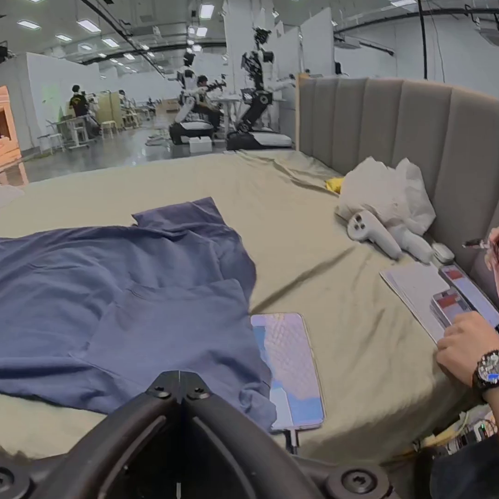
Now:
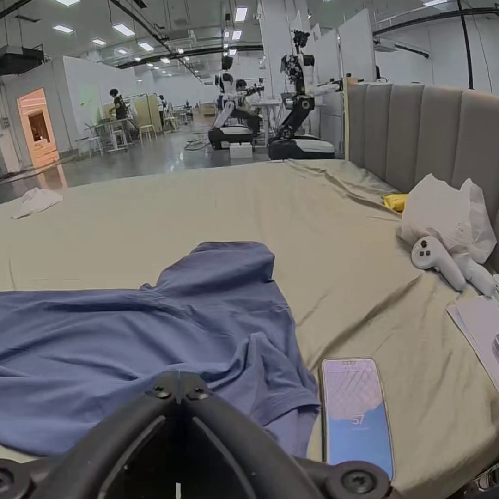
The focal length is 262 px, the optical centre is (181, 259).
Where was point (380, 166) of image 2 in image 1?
[326, 154]
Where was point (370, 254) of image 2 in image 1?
[306, 228]
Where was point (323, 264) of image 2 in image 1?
[258, 238]
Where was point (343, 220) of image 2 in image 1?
[284, 201]
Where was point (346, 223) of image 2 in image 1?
[286, 204]
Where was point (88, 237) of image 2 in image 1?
[46, 225]
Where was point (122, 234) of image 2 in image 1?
[77, 221]
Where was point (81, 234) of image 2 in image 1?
[40, 223]
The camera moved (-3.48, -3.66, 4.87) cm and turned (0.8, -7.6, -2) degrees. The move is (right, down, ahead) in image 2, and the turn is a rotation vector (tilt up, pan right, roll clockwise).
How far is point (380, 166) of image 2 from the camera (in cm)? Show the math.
Match in image 1: (326, 154)
Lens distortion: too large to triangulate
Estimated depth ≈ 72.5 cm
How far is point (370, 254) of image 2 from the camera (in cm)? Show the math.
Match in image 1: (306, 228)
Lens distortion: too large to triangulate
Estimated depth ≈ 41.7 cm
